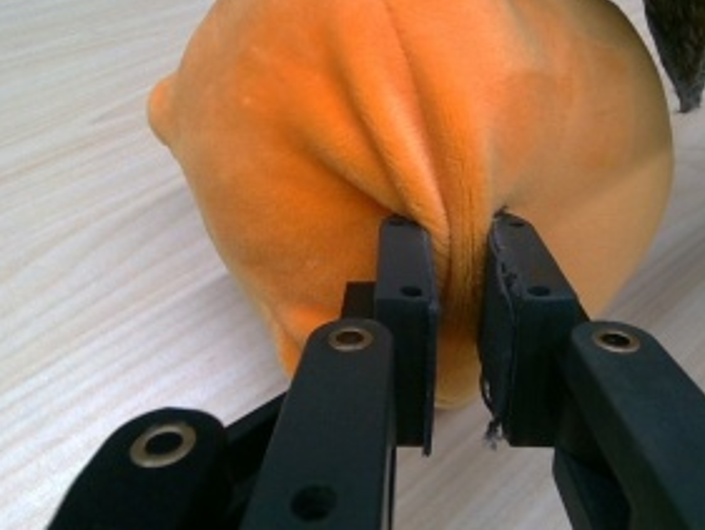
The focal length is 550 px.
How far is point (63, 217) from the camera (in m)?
0.210
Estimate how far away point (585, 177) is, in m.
0.115
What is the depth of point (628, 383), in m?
0.063
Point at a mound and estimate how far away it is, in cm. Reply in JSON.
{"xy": [415, 116], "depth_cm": 9.3}
